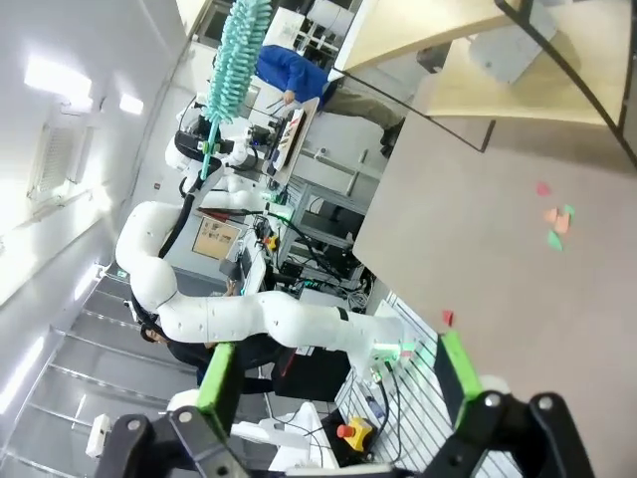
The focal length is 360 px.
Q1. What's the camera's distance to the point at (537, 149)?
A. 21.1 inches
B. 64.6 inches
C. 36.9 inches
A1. A

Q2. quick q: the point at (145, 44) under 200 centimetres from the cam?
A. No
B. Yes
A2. A

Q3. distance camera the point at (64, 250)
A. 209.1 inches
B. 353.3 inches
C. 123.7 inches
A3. C

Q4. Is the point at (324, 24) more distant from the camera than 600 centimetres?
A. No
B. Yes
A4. A

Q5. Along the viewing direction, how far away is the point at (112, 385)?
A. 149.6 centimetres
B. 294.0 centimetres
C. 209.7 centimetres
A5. B

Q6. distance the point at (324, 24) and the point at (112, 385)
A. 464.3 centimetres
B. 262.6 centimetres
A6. A

